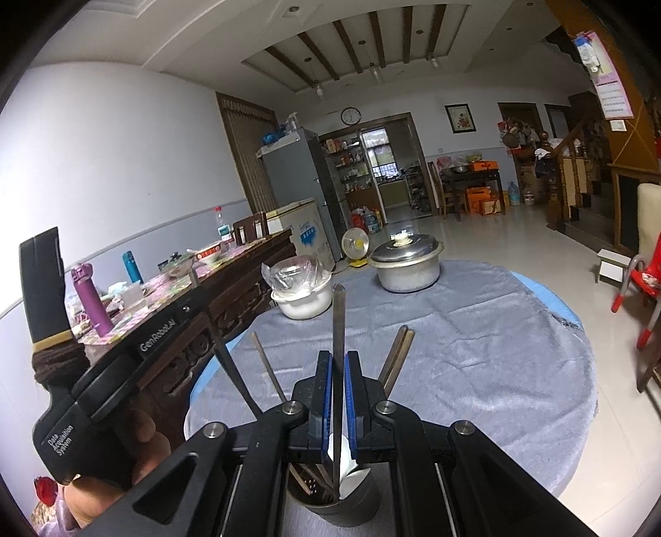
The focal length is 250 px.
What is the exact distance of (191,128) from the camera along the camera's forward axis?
5.784ft

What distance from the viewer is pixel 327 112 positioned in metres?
3.973

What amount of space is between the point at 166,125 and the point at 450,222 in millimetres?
3969

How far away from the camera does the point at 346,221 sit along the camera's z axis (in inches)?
150.17

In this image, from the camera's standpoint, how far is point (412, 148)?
415.6cm

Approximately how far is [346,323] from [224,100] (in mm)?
3213

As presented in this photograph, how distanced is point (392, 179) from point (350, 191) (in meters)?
0.903

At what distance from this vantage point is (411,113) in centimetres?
368.2

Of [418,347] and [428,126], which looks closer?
[418,347]

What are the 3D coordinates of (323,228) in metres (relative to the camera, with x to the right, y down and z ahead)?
(-0.137, -0.734, 2.883)

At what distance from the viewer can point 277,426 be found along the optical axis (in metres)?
0.071

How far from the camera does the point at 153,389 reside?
44.0cm

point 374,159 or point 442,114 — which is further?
point 374,159

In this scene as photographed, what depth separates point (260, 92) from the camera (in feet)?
8.937

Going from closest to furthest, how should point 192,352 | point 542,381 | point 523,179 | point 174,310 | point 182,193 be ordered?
point 174,310
point 542,381
point 192,352
point 182,193
point 523,179

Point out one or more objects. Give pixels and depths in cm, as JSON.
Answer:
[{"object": "dark cup", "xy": [346, 504], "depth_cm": 16.3}, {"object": "grey tabletop", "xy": [474, 338], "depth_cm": 42.3}, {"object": "white bowl", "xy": [304, 299], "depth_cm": 66.9}, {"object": "pot", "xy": [406, 264], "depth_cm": 61.7}]

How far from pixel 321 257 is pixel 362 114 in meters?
3.266

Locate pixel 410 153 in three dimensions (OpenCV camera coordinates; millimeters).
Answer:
(1457, -2668, 4218)
